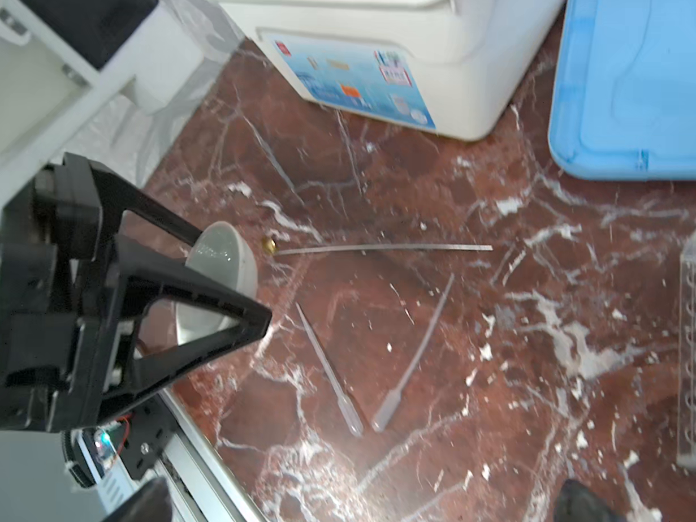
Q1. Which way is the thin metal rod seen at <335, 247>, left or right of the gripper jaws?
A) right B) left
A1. B) left

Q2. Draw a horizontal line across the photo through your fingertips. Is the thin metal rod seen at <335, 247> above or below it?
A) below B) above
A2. B) above

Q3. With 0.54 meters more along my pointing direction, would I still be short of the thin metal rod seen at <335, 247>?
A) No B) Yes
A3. A) No

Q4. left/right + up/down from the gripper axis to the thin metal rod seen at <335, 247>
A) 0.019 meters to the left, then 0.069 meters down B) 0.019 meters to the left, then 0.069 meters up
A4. A) 0.019 meters to the left, then 0.069 meters down

